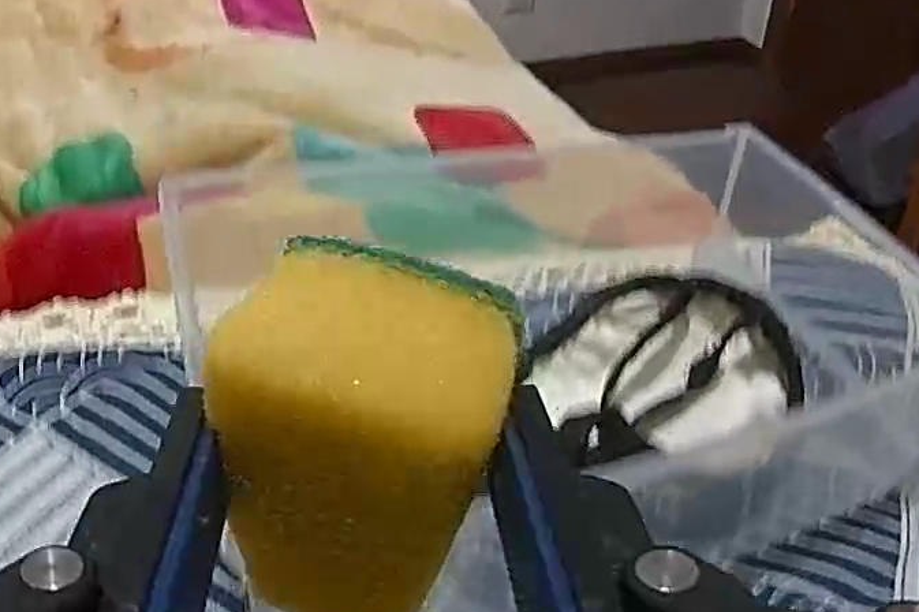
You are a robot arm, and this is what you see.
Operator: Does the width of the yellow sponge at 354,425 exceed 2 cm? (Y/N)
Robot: Y.
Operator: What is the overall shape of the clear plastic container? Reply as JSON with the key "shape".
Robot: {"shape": "rectangular"}
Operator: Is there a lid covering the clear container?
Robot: No, the top of the container is open.
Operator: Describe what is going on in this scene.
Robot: A gripper with two dark jaws is holding a yellow sponge with a green layer on one edge. Behind it is an open, clear plastic container with a white item trimmed in black visible in or through it. The container sits on blue and white striped fabric, with a cream cloth covered in colourful patterns further back.
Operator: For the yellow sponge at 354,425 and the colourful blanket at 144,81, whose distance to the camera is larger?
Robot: The colourful blanket.
